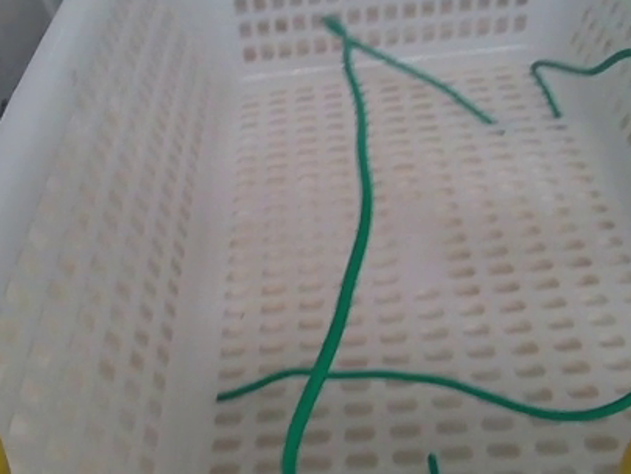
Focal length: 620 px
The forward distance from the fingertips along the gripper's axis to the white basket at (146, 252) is 6in.
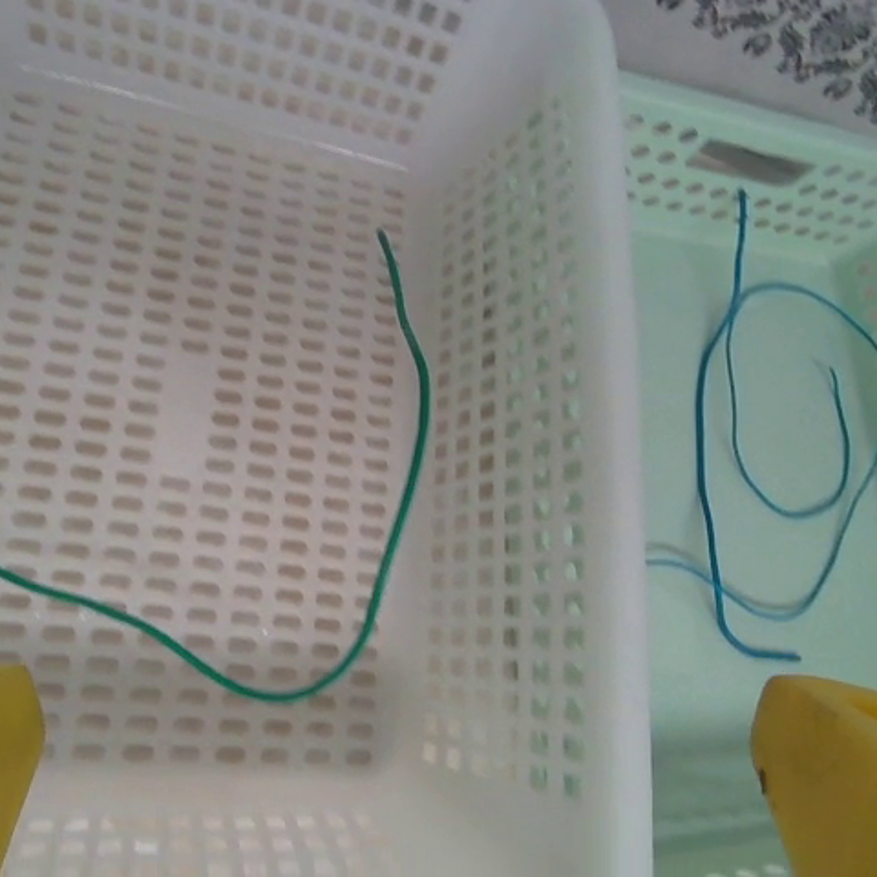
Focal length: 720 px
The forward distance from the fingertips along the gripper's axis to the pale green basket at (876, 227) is 14in.
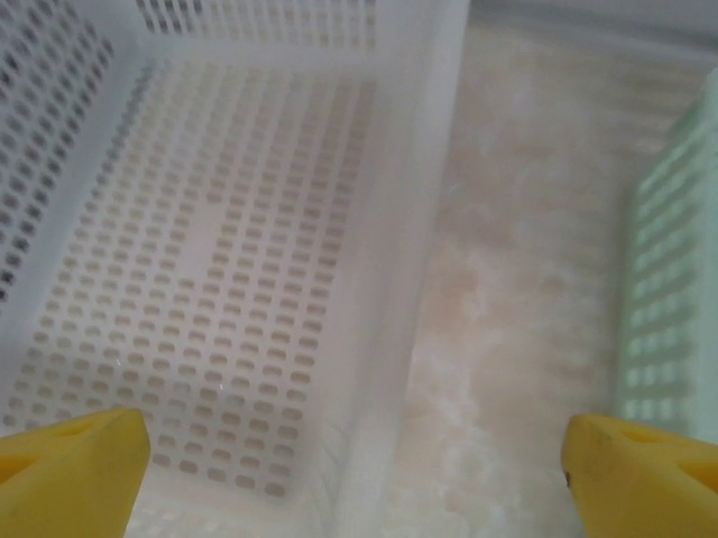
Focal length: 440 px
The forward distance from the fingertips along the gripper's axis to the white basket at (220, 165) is 8in.
